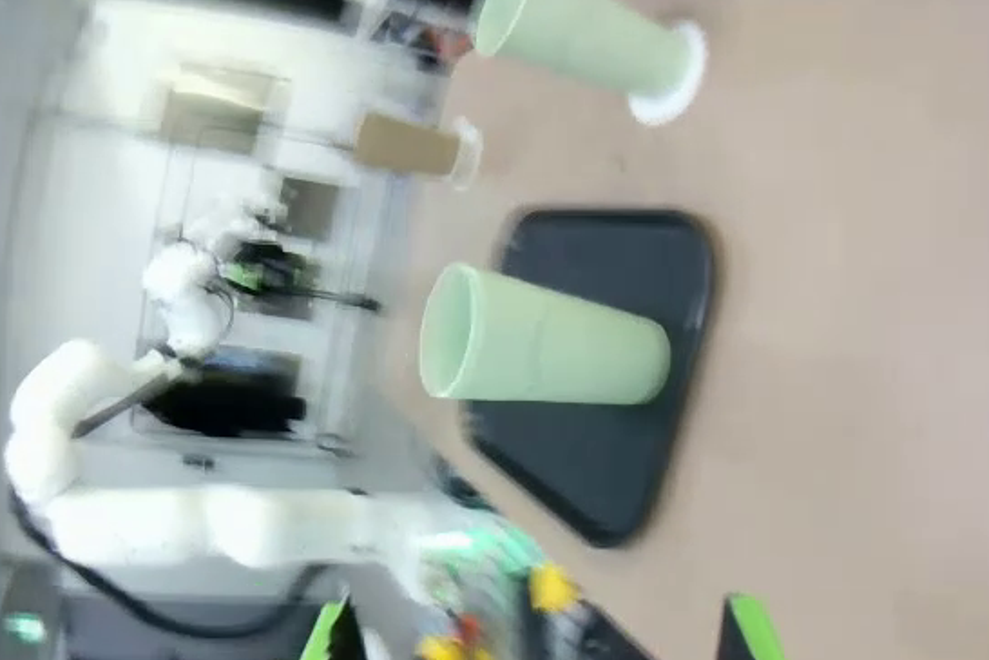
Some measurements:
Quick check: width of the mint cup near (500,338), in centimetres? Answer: 7.4 centimetres
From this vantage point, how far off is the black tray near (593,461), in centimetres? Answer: 53.8 centimetres
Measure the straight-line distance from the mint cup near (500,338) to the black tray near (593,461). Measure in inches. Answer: 7.1 inches
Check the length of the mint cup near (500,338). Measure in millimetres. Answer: 178 millimetres
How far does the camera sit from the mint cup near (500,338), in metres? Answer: 0.392 metres
